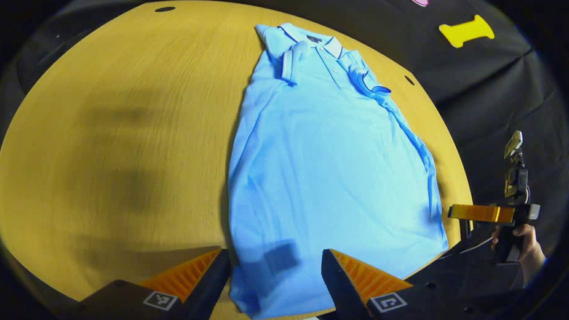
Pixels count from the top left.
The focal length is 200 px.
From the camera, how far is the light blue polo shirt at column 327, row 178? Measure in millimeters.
206
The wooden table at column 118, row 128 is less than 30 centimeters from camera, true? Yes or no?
yes
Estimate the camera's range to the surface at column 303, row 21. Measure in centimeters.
44.2
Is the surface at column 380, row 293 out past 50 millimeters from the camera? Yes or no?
yes
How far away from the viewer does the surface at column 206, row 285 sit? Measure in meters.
0.080
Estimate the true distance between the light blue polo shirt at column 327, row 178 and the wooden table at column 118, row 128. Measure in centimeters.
22.3
